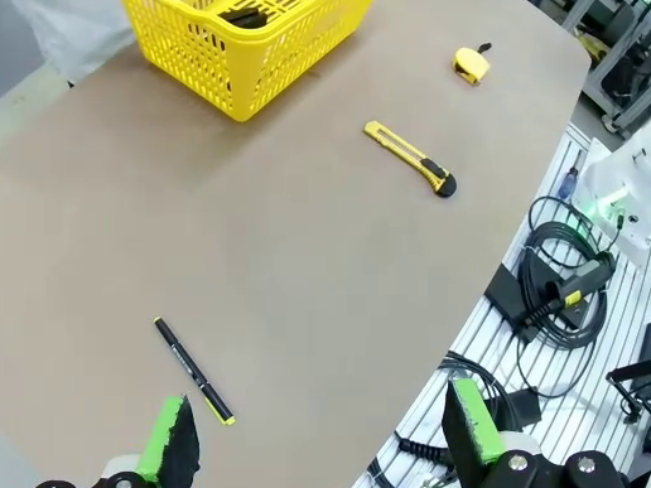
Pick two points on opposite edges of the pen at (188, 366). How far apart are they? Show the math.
Physical size ≈ 13.5 cm
Opposite edges: (154, 319), (231, 424)
Apparent size = √((231 - 154)² + (424 - 319)²) = 130 px
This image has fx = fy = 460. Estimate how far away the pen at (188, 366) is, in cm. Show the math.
Distance from the camera = focal length × physical size / apparent size = 460 × 13.5 / 130 = 47.8 cm
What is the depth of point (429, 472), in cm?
57.2
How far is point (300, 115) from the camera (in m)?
0.583
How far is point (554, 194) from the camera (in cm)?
78.2
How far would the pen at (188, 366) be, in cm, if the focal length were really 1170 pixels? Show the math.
Distance from the camera = focal length × physical size / apparent size = 1170 × 13.5 / 130 = 121.5 cm
